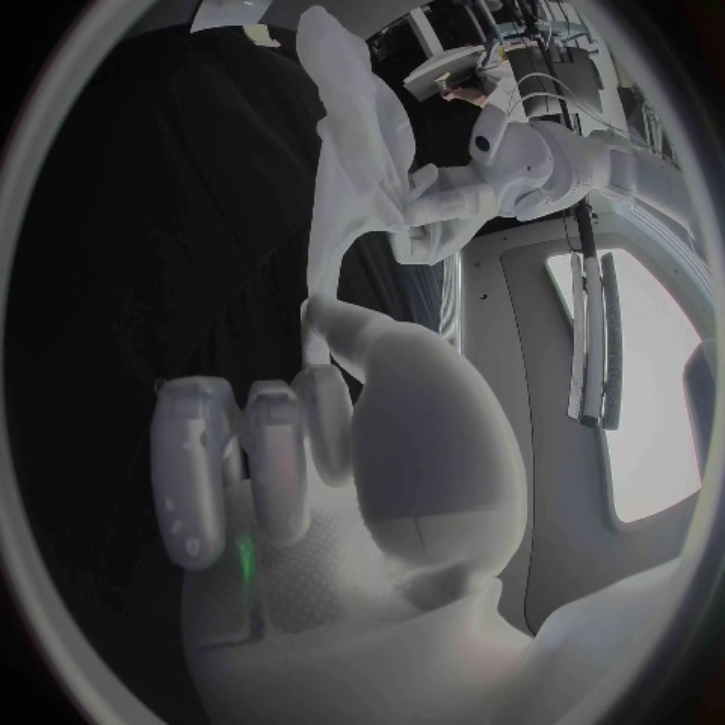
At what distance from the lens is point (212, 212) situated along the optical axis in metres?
0.36

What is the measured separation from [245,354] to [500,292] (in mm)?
2207

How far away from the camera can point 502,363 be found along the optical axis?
1.37 m

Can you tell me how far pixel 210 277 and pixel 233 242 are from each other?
0.316ft

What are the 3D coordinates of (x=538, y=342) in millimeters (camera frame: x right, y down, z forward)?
(1451, -128, 1238)

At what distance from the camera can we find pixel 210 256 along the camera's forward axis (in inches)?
14.37

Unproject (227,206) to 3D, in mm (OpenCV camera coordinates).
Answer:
(-323, -312, 388)

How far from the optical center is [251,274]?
45.3 centimetres

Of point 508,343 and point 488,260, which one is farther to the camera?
point 488,260

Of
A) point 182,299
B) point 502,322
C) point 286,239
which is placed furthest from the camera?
point 502,322

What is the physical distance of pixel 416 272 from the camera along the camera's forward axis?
4.709 feet

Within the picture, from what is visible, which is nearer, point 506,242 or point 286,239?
point 286,239

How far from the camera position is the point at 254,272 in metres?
0.46

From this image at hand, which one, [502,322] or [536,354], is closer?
[536,354]

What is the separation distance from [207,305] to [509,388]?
171.2 centimetres

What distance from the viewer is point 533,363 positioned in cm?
119.7

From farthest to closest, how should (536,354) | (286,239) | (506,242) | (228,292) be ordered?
(506,242), (536,354), (286,239), (228,292)

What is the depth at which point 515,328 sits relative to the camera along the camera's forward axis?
143.0 centimetres

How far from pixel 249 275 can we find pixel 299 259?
18.2cm

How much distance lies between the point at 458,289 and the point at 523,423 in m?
1.39

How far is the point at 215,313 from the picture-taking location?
1.241ft

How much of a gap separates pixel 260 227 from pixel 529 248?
8.731ft

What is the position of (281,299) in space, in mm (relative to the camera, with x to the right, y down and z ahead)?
(-206, -138, 527)
